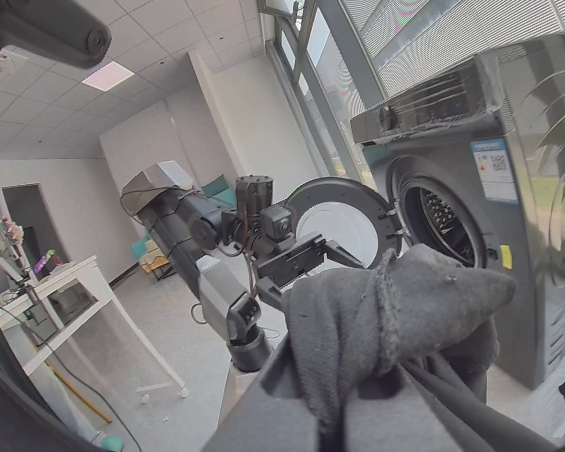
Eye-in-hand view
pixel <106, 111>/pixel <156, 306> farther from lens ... Pixel <106, 111>.
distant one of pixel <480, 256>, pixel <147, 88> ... Pixel <147, 88>.
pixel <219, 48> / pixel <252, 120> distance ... 1.43 m.
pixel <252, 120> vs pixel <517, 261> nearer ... Pixel <517, 261>.
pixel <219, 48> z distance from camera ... 3.49 m.
